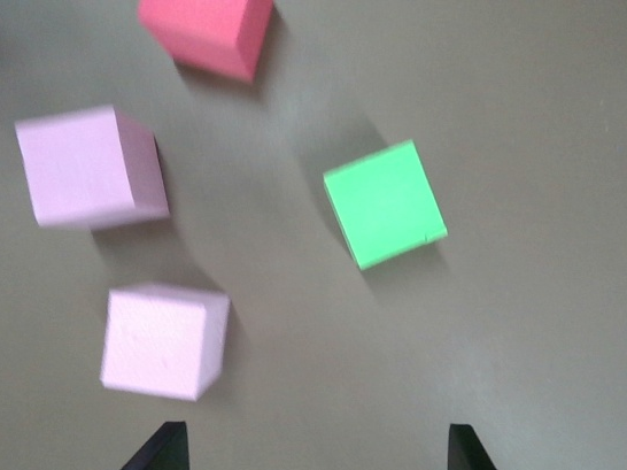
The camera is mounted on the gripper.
Q1. width of the green block @ column 384, row 203?
A1. 60 millimeters.

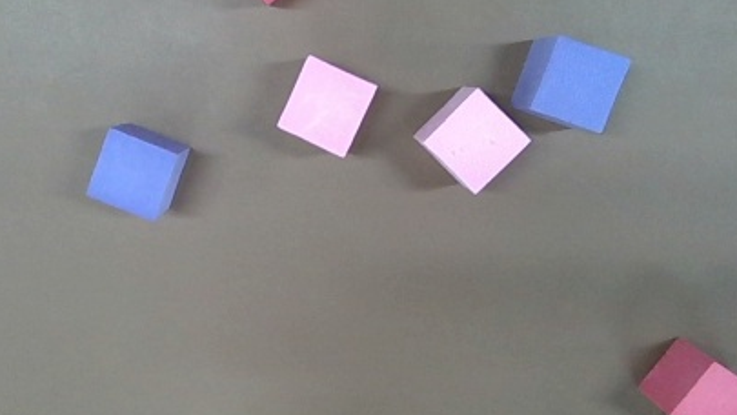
Q2. width of the blue-purple block @ column 574, row 79?
A2. 75 millimeters.

